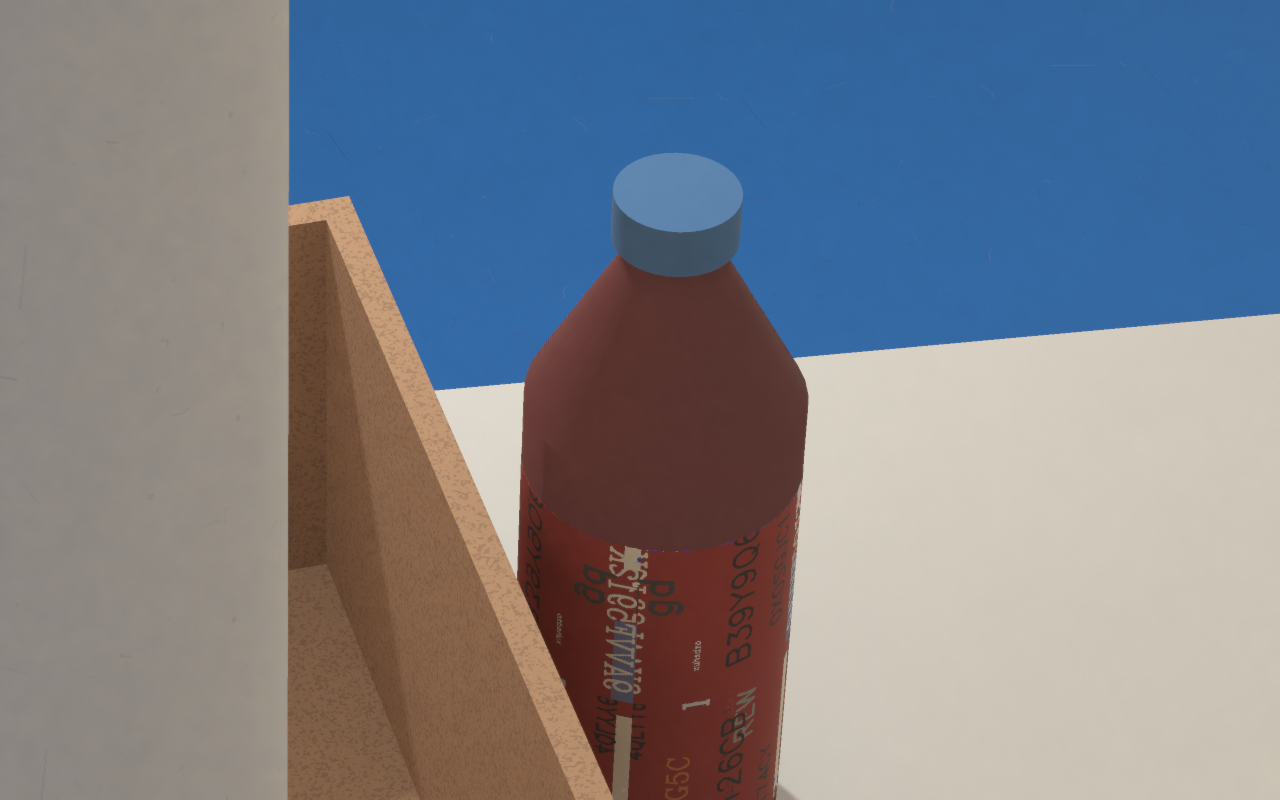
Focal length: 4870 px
depth at the spot at (972, 63): 2.6 meters.
the spot at (221, 644) depth (from camera): 0.6 meters.
the bottle at (667, 497) vs the spot at (896, 437) farther: The spot at (896, 437).
the spot at (297, 196) z distance from camera: 2.5 meters.
distance from camera to the spot at (774, 663): 1.2 meters.
depth of the spot at (625, 212): 1.1 meters.
camera-to-spot at (421, 743) distance: 1.2 meters.
